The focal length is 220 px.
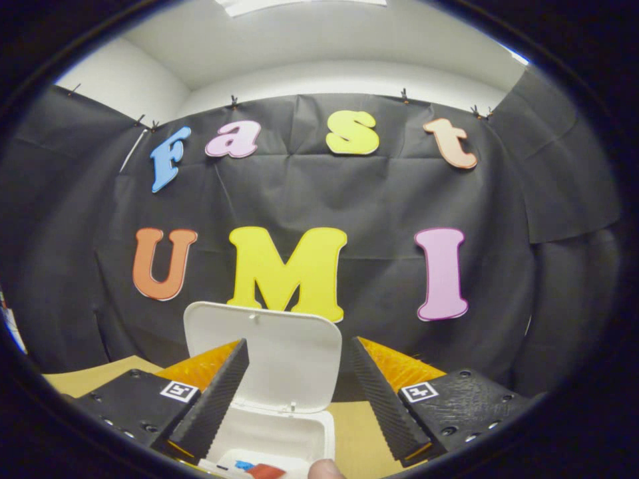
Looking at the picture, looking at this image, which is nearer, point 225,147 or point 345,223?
point 345,223

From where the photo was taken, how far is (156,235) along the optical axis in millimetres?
632

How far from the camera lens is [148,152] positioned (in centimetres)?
73.5

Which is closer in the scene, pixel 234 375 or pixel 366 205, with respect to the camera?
pixel 234 375

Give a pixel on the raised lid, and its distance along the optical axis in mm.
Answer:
(267, 360), 206 mm

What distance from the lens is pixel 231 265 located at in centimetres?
61.4

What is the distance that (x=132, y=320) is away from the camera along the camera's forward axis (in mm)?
550

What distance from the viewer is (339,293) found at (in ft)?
1.86

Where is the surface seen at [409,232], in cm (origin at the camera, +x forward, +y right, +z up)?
(58.2, 26.5, 2.5)

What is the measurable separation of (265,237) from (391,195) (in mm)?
411

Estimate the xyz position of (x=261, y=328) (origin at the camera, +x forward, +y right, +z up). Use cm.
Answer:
(20.7, -6.3, -11.1)

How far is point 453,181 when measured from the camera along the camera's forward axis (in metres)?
0.58

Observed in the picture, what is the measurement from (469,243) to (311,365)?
1.918 ft

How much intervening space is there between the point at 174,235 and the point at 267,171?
42.3 cm

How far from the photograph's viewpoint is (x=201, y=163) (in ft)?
2.31

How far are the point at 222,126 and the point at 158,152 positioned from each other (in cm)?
37.2

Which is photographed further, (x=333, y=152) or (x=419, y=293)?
(x=333, y=152)

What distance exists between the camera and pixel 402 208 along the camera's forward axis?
0.61 metres
